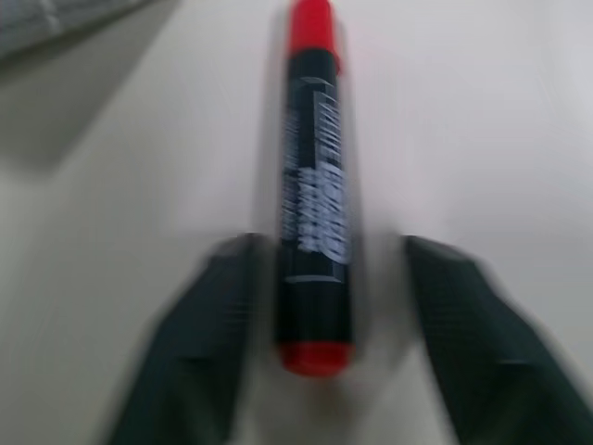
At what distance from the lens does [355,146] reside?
0.356 feet

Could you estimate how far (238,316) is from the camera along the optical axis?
0.250ft

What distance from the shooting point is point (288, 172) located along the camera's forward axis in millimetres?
100

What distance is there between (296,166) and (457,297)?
51 mm

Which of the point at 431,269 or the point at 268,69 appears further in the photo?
the point at 268,69

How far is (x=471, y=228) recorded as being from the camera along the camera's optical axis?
9.7cm

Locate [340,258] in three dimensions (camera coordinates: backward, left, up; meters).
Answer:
(-0.089, -0.012, -0.009)

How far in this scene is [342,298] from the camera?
0.086 meters

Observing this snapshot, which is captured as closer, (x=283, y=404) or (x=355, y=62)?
(x=283, y=404)

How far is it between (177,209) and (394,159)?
0.064m

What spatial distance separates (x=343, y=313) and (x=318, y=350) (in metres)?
0.010

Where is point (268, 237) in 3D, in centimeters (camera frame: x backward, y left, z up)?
(-10.0, 0.6, -0.4)

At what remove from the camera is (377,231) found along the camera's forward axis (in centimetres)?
9.9

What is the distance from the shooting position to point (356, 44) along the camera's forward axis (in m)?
0.125

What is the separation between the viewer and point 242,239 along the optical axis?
94 mm

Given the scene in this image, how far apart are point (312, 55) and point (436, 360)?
0.305ft

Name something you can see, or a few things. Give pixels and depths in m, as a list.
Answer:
- red marker [313,203]: 0.093 m
